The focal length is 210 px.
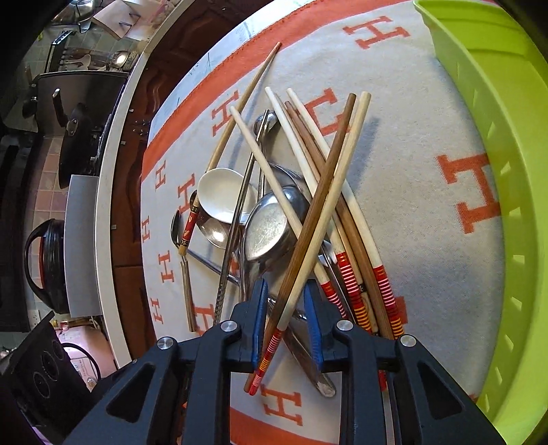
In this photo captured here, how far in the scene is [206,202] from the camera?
0.535ft

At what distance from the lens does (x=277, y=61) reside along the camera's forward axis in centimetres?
15.5

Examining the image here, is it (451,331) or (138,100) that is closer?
(451,331)

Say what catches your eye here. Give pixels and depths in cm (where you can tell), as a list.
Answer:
- pale chopstick (326, 217): 10.8 cm
- lime green tray (497, 103)

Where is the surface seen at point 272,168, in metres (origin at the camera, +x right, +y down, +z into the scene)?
(-0.008, -0.051, 0.153)

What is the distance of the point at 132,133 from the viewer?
0.44 meters

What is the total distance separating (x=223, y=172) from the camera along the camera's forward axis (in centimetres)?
15.6

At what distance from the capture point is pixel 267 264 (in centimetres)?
13.4

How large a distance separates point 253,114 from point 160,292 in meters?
0.29

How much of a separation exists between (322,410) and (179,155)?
1.103 feet

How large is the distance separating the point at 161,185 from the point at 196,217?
178 mm

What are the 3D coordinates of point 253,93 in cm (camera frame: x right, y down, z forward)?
(-3.0, -14.0, 17.2)

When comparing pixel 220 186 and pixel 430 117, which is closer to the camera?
pixel 430 117

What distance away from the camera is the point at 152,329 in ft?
1.32

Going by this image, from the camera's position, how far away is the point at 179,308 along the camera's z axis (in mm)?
247

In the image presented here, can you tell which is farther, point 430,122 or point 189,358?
point 430,122

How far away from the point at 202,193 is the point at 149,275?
0.26 m

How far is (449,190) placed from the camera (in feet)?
0.28
